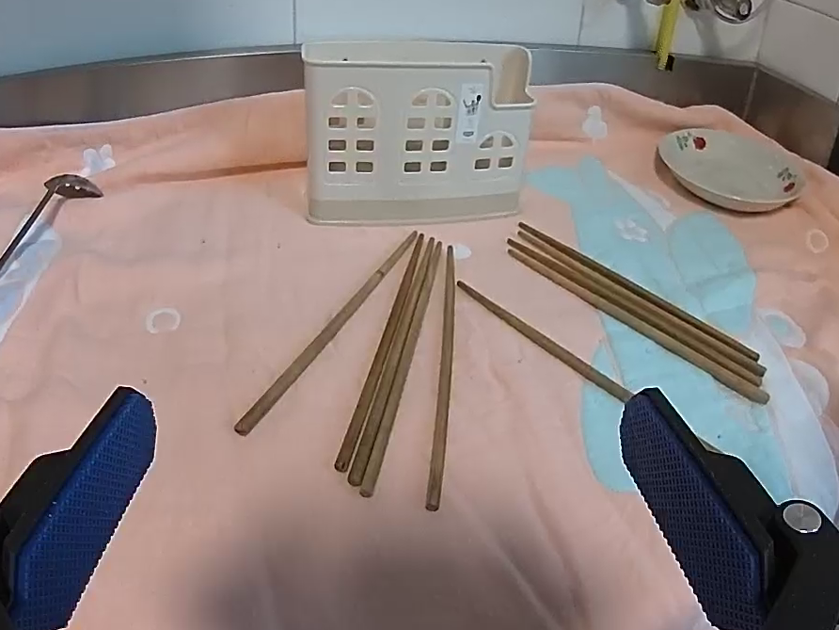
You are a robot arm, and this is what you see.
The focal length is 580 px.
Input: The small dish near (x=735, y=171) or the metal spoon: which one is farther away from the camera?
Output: The farther one is the small dish.
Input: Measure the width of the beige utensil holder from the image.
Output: I'd estimate 18.6 centimetres.
